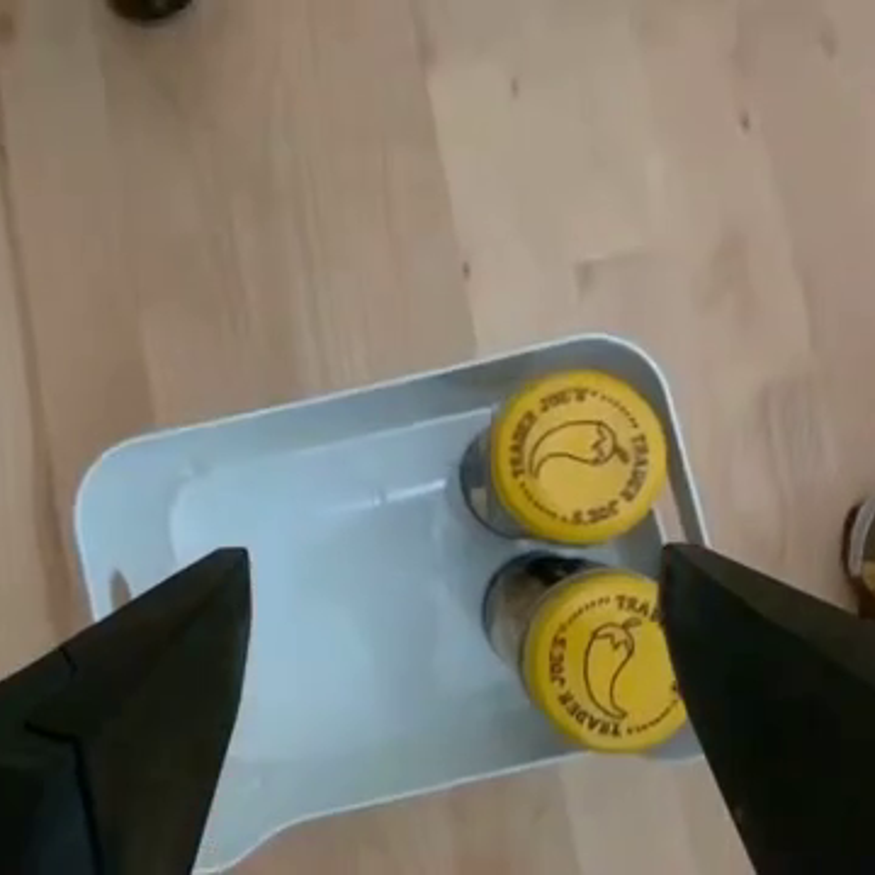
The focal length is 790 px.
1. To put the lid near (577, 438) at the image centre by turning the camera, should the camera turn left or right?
right
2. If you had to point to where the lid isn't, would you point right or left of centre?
left
